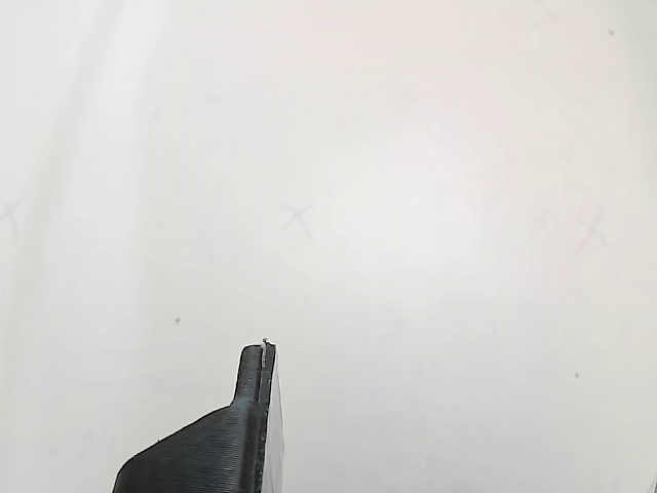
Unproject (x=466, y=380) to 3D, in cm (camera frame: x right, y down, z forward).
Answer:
(3.8, 4.2, 22.2)

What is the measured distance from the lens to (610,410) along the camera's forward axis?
222 millimetres

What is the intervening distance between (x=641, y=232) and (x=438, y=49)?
0.354 ft

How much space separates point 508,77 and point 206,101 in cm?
11.9

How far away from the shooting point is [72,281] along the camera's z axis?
0.729 ft

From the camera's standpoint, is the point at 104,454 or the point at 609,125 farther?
the point at 609,125

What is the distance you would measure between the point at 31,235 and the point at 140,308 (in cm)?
5.1

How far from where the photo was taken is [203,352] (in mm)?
218

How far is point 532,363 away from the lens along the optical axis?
0.743 feet

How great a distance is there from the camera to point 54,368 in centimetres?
21.0

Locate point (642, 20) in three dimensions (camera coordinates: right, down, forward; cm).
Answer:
(14.2, -11.1, 29.5)

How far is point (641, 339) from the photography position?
233 mm

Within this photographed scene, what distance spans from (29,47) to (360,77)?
0.14 meters

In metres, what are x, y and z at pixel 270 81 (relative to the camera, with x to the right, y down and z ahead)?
(-0.029, -0.063, 0.259)

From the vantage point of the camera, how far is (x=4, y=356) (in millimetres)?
210

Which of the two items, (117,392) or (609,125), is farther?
(609,125)

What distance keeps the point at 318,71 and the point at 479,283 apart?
100 mm

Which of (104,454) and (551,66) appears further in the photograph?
(551,66)

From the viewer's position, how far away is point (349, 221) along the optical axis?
0.24m

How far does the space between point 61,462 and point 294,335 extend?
8.9 centimetres

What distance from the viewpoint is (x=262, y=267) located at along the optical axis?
9.08 inches
